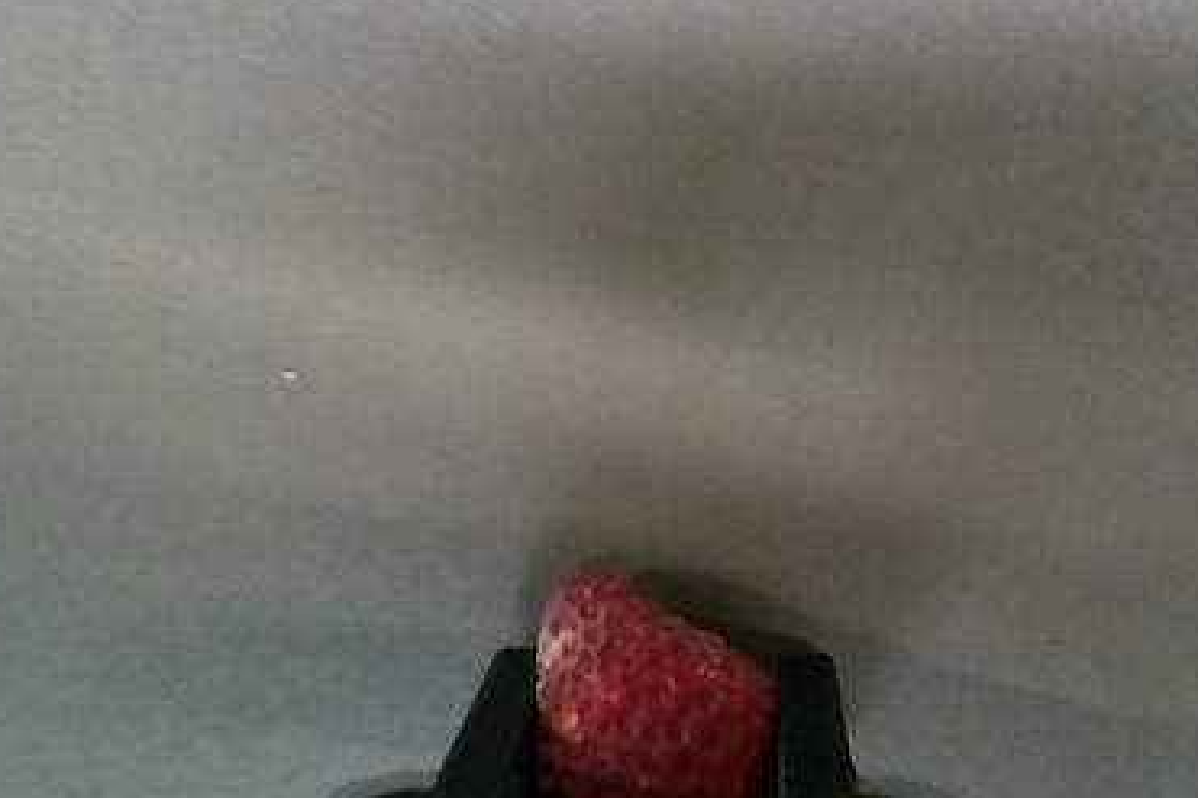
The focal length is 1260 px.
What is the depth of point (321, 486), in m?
0.153
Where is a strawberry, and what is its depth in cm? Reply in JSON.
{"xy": [653, 715], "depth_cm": 13.6}
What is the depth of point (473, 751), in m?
0.134
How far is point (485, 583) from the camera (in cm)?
15.6
